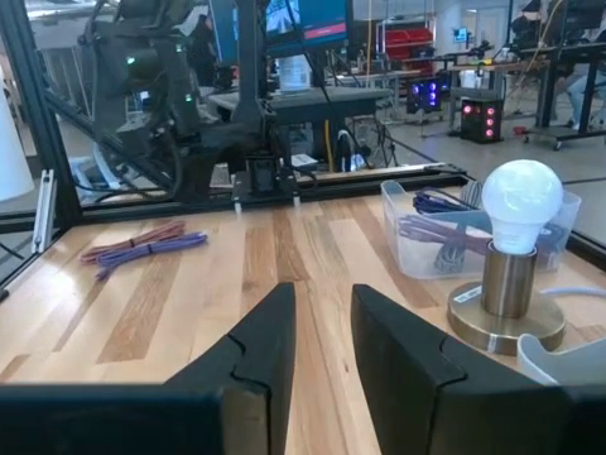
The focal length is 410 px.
Tell me the distance from the camera to point x=591, y=178.
a: 3.19 m
b: 0.92 m
c: 1.72 m

a

please estimate depth for point x=547, y=108
a: 17.89 m
b: 8.57 m
c: 4.10 m

c

If you stretched a string from point x=442, y=291 straight to point x=277, y=168, how long would it be?
a: 0.78 m
b: 0.40 m

b

what depth is point x=438, y=75 at
a: 1.49 m
b: 4.76 m
c: 2.67 m
d: 0.84 m

b

Does point x=585, y=226 or point x=277, y=168 sit farther from the camera?
a: point x=585, y=226
b: point x=277, y=168

a

What's the z-distance of point x=442, y=291 from the camera?
a: 0.45 m
b: 0.31 m

a

What depth would a depth sensor at the camera report for point x=472, y=71?
a: 6.97 m
b: 4.57 m

b

